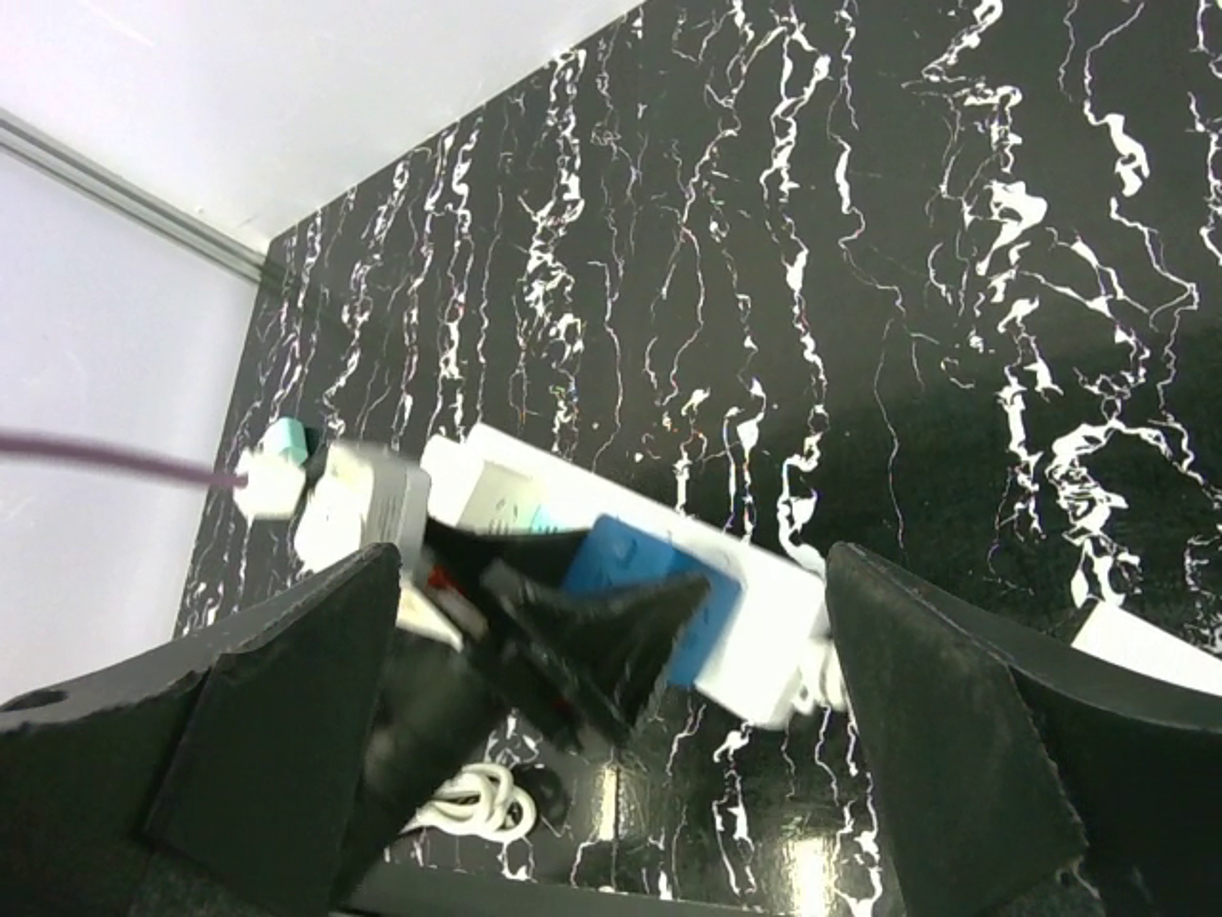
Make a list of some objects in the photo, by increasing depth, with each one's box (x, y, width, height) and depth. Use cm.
white rectangular box: [1071, 606, 151, 91], 28.9 cm
white rectangular box: [422, 424, 407, 304], 36.3 cm

